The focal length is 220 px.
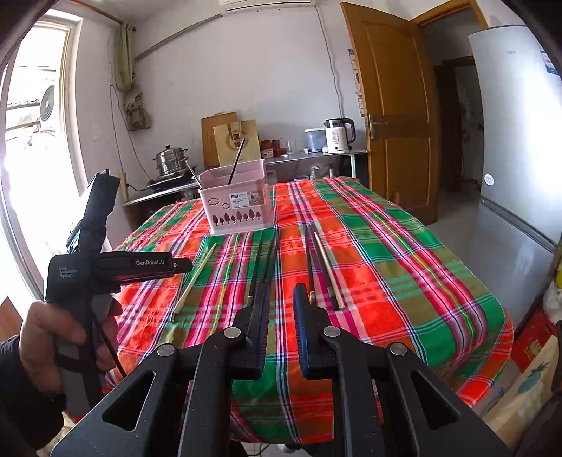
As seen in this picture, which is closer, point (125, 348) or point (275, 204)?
point (125, 348)

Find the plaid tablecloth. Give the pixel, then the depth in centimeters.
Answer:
[404, 281], 24.8 centimeters

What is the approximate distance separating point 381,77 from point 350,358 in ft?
5.59

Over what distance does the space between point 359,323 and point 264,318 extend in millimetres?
163

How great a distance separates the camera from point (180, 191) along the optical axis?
145.8 cm

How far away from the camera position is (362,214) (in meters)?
0.45

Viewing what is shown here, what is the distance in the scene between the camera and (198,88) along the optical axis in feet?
4.73

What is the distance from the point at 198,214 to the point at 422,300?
0.61m

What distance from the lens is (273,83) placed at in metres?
1.47

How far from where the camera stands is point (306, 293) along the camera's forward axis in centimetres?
10.9

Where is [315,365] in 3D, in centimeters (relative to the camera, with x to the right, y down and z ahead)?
(1.3, 4.5, 6.5)

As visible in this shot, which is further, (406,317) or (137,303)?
(137,303)

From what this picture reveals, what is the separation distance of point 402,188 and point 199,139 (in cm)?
172.8

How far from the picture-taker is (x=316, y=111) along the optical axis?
62.45 inches

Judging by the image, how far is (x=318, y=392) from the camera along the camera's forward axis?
5.91 inches

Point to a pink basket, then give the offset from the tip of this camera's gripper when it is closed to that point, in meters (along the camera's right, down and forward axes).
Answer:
(237, 204), offset (-0.088, -0.103, 0.317)

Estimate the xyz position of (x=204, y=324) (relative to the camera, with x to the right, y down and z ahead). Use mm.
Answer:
(-93, 111, 242)

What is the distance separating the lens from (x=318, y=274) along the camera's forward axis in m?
0.30

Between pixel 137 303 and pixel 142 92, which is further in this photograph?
pixel 142 92
